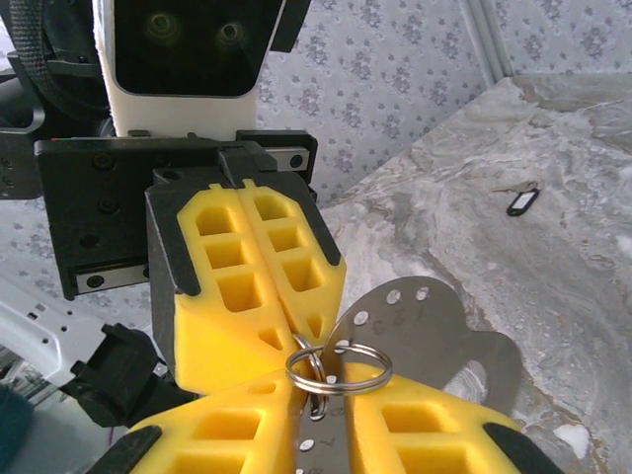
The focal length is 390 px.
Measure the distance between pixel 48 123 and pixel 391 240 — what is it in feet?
1.37

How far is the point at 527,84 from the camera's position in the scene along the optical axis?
658 millimetres

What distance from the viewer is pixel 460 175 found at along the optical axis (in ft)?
1.83

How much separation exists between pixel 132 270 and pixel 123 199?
0.03 meters

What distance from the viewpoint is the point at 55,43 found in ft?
0.53

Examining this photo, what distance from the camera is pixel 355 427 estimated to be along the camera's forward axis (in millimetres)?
64

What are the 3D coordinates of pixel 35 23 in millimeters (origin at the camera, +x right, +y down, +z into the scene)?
(-117, -89, 159)

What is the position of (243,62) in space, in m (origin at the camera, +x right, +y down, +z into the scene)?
(-0.023, -0.054, 0.120)

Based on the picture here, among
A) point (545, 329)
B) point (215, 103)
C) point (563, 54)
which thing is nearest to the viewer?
point (215, 103)

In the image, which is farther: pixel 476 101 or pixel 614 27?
pixel 476 101

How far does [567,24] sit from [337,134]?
40.0cm

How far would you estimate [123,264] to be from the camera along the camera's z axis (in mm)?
139

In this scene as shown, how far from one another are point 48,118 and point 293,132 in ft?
0.41

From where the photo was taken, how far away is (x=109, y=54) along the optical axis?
105 millimetres

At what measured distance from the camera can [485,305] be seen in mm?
369

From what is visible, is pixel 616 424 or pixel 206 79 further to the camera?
pixel 616 424

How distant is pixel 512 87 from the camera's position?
0.68 metres
